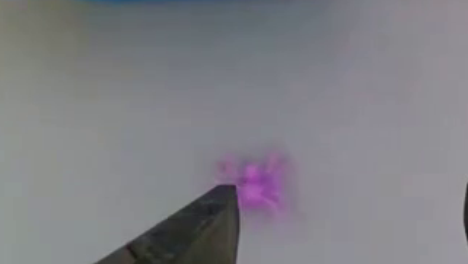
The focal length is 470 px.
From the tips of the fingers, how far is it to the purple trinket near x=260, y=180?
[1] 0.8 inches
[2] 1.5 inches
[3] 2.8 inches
3
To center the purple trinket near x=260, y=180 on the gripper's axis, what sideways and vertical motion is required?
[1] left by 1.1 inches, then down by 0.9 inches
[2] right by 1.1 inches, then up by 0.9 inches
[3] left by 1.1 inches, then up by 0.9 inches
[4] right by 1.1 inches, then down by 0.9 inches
1
